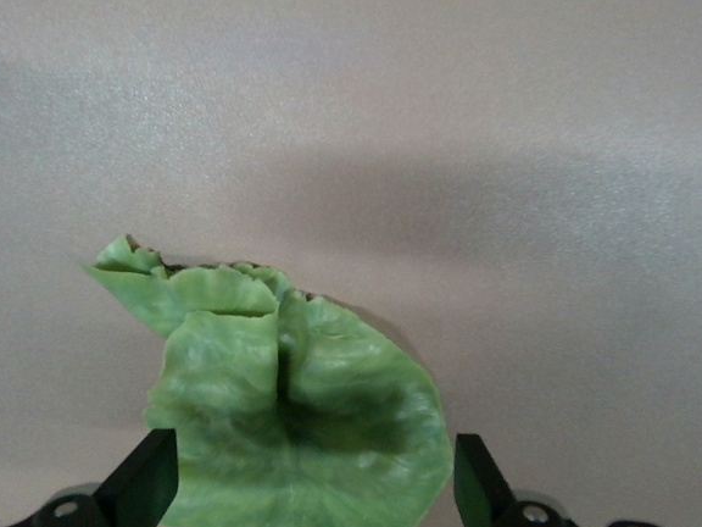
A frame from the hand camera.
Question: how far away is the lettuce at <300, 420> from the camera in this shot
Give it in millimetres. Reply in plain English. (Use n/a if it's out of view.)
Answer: The depth is 168 millimetres.

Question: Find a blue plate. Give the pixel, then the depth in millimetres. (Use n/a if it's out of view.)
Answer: n/a

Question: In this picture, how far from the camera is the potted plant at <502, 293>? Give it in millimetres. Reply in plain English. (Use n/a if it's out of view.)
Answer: n/a

